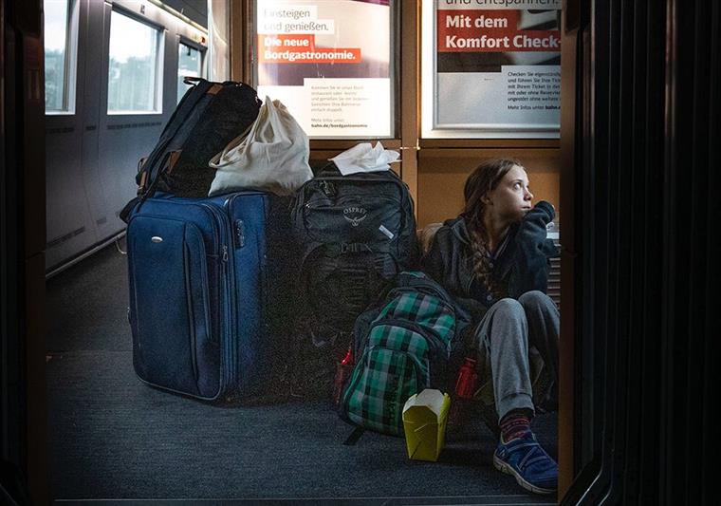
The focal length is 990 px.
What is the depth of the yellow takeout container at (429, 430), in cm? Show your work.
Opposite edges: (429, 389), (417, 460)
Real size ≈ 23.6 cm
Size in the image = √((429 − 417)² + (460 − 389)²) = 72 px
Distance from the camera = focal length × real size / size in the image = 990 × 23.6 / 72 = 324.5 cm
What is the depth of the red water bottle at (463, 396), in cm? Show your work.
Opposite edges: (471, 358), (454, 427)
Real size ≈ 24.1 cm
Size in the image = √((471 − 454)² + (427 − 358)²) = 71 px
Distance from the camera = focal length × real size / size in the image = 990 × 24.1 / 71 = 336.0 cm
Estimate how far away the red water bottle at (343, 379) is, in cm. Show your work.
Opposite edges: (350, 347), (334, 403)
Real size ≈ 20.0 cm
Size in the image = √((350 − 334)² + (403 − 347)²) = 58 px
Distance from the camera = focal length × real size / size in the image = 990 × 20.0 / 58 = 341.4 cm
